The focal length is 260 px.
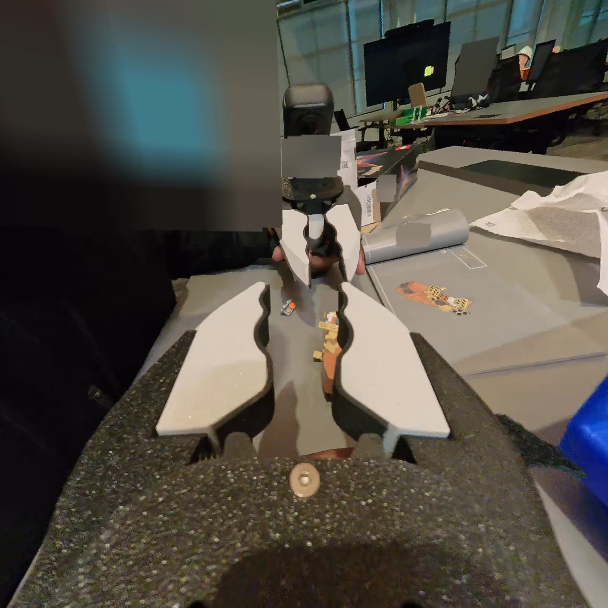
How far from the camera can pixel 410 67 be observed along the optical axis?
4.642 metres

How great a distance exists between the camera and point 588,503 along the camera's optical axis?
0.398 feet

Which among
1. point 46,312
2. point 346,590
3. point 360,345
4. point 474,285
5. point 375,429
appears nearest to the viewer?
point 346,590

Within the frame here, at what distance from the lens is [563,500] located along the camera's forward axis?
124mm

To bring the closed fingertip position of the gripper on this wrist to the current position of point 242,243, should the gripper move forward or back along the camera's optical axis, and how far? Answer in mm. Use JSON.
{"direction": "forward", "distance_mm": 254}

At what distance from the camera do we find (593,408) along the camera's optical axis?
9.9 centimetres

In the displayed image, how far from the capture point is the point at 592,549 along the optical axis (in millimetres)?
110

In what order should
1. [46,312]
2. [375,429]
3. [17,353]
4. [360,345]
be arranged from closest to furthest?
1. [375,429]
2. [360,345]
3. [17,353]
4. [46,312]

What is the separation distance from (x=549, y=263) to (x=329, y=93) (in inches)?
10.85

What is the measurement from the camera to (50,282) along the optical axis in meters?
0.194

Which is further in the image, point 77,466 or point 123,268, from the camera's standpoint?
point 123,268

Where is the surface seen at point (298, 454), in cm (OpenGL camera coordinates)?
(-0.4, -10.0, -16.9)

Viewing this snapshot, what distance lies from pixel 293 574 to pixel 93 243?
11.54 inches

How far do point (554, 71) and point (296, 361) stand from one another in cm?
385.4

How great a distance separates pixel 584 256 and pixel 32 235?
1.619 feet

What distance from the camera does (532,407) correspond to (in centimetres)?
16.0

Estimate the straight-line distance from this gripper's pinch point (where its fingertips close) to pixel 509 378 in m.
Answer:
0.160

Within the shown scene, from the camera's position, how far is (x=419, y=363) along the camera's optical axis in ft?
0.266

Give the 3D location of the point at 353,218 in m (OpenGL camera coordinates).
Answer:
(0.050, 0.086, -0.258)

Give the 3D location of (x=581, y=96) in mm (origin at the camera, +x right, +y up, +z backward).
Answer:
(2007, 1497, -1842)

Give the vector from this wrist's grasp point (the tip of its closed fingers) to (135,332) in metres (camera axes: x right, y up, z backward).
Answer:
(-0.185, -0.041, -0.136)

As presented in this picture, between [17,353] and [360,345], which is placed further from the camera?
[17,353]

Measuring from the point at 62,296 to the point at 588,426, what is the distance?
1.067 ft

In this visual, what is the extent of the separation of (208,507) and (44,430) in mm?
219

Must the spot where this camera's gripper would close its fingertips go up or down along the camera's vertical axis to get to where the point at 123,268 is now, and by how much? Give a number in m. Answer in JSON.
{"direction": "up", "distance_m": 0.029}

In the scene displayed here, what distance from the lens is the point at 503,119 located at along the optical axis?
5.974 feet

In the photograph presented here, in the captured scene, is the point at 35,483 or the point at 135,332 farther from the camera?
the point at 135,332
